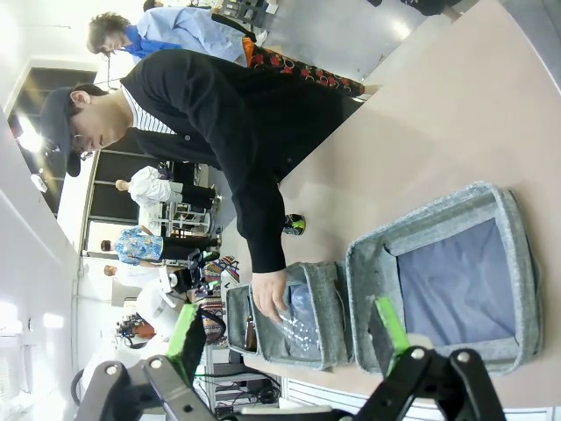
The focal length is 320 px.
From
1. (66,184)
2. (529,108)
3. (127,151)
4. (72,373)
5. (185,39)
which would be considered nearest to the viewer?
(529,108)

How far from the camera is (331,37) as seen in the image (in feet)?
7.18

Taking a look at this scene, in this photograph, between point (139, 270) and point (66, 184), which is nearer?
point (139, 270)

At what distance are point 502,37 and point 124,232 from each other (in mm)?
4378

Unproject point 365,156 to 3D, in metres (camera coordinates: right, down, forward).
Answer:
(0.175, -0.125, 0.633)

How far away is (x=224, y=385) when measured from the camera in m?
2.50

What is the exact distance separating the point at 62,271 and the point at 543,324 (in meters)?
5.31

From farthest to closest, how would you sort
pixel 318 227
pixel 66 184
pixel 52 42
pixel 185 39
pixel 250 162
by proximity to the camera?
pixel 66 184 → pixel 52 42 → pixel 185 39 → pixel 318 227 → pixel 250 162

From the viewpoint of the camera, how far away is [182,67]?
2.025 feet

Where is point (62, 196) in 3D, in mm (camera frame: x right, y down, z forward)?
(-4213, -388, 5112)

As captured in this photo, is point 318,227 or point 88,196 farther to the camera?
point 88,196

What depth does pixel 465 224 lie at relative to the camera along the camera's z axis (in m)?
0.40

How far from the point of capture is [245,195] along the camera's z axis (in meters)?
0.62

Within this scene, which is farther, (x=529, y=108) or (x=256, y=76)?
(x=256, y=76)

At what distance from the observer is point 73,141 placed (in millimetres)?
670

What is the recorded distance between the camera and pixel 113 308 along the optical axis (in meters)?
5.03

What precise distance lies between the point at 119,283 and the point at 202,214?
214.6 cm

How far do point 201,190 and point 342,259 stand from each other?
4073 mm

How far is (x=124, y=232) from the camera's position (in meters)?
3.93

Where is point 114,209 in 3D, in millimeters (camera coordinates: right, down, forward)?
(-3380, -158, 5845)

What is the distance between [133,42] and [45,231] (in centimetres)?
318.1

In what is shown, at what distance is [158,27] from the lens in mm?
1232

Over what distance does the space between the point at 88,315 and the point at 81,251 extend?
1.20 metres
